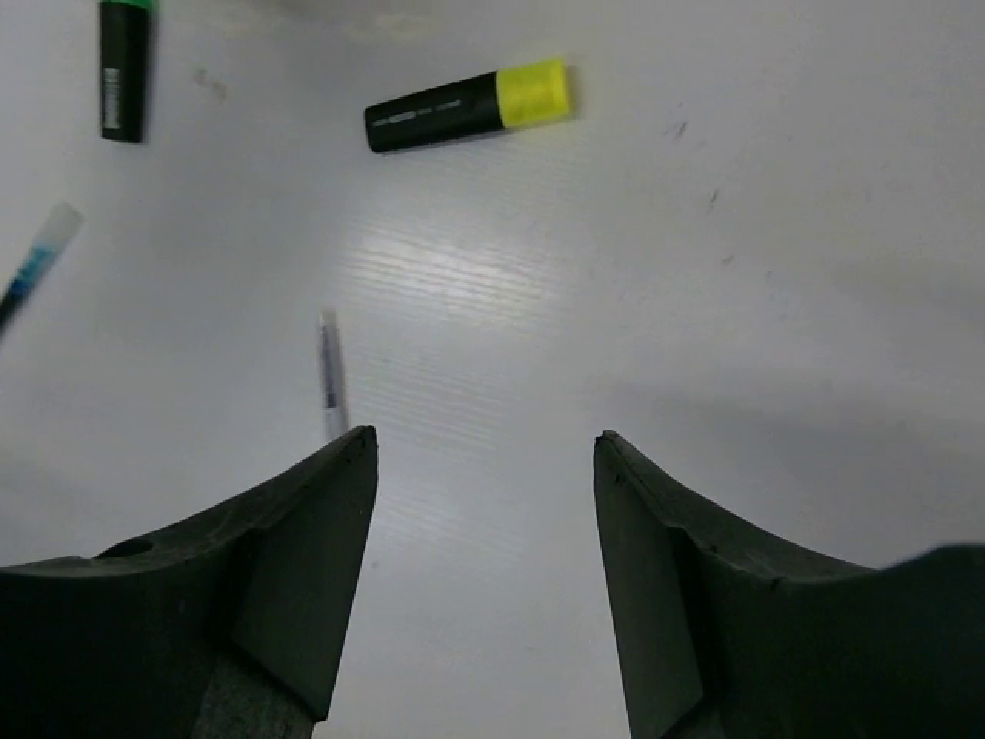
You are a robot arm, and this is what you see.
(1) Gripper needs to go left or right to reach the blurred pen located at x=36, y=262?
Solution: Confirmed: left.
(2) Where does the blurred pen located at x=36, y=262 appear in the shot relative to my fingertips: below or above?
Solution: The blurred pen located at x=36, y=262 appears above the fingertips in the shot.
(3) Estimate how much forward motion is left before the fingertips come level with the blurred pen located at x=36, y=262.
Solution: Estimated 208 millimeters.
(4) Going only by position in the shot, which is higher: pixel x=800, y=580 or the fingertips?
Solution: The fingertips are higher in the shot.
